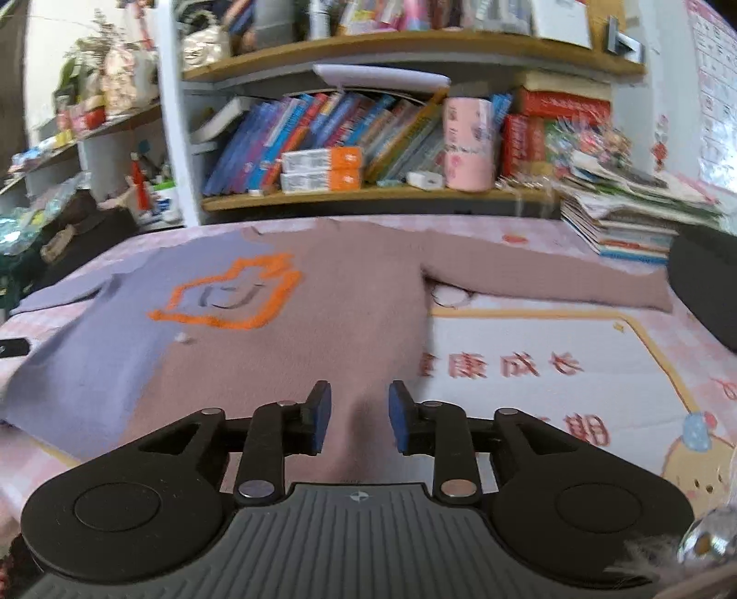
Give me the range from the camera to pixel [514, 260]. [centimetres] roughly 37.1 cm
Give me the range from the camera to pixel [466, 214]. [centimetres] roughly 60.9 cm
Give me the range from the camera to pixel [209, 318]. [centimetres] roughly 28.0 cm
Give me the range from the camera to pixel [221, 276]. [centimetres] roughly 37.9 cm
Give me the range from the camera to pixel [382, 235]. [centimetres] roughly 42.9 cm
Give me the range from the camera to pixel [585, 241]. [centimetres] roughly 43.1 cm
